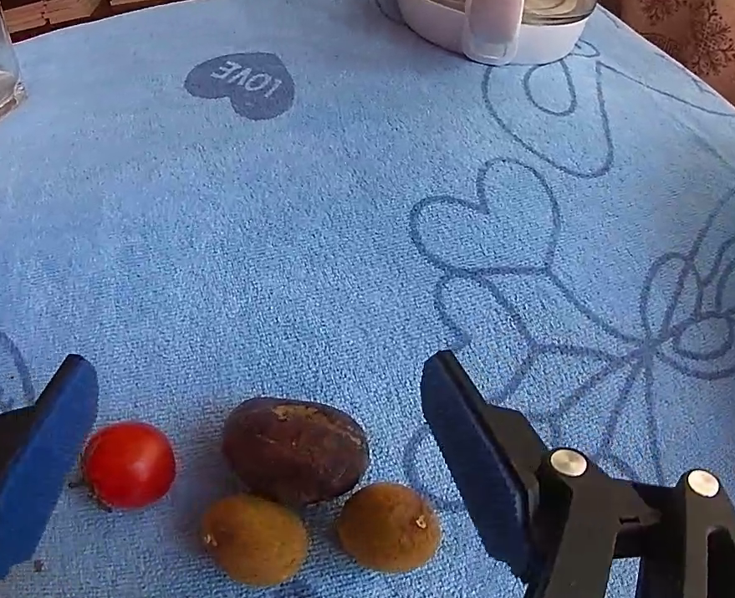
[INFO] straight-line distance the spot at pixel (693, 197) to the spot at pixel (112, 379) (millimeters): 284
[INFO] the spot at pixel (693, 197)/the spot at pixel (233, 258) farther from lens: spot at pixel (693, 197)
[INFO] camera depth of the spot at pixel (276, 155) (millimeters): 233
[INFO] distance from camera to the spot at pixel (277, 100) (millimeters): 262
[INFO] closest to lens, the spot at pixel (582, 187) or the spot at pixel (112, 379): spot at pixel (112, 379)
[INFO] lens-to-spot at pixel (94, 441) distance (millimeters): 128
